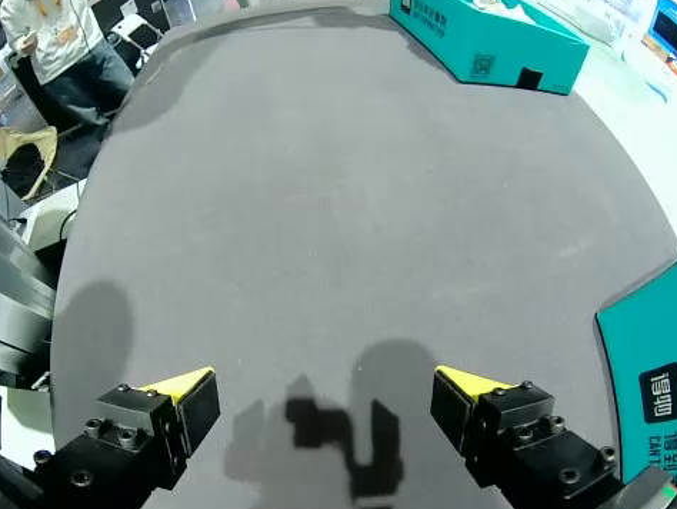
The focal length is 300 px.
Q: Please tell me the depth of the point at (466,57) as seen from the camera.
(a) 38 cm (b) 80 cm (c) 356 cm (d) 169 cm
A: a
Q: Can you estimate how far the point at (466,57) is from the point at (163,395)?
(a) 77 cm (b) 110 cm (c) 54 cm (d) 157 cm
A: c
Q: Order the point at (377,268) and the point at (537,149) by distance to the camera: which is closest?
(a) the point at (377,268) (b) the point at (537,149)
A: a
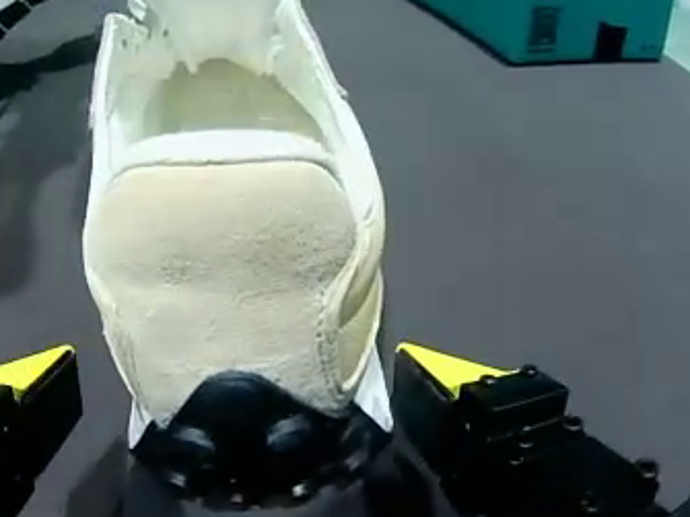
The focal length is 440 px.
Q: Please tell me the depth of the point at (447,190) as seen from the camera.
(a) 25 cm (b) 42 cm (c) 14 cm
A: a
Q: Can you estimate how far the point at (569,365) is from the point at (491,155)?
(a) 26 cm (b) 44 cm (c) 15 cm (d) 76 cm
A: c
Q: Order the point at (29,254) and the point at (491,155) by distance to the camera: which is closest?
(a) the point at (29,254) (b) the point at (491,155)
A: a
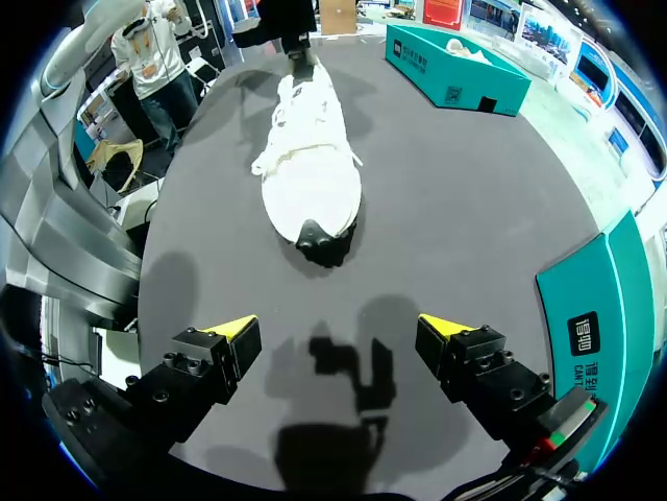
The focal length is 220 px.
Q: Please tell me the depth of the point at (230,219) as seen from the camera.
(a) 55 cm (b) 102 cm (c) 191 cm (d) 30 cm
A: d
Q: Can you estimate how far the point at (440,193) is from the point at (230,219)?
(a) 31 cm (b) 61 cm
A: a
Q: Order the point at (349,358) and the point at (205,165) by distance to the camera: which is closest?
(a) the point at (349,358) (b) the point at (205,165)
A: a
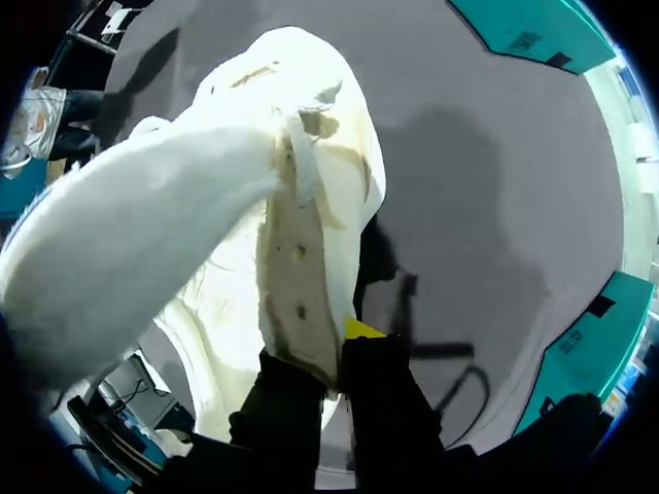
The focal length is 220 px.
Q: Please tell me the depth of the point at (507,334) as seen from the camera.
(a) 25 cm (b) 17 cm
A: b
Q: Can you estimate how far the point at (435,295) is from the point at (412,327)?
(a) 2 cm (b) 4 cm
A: b
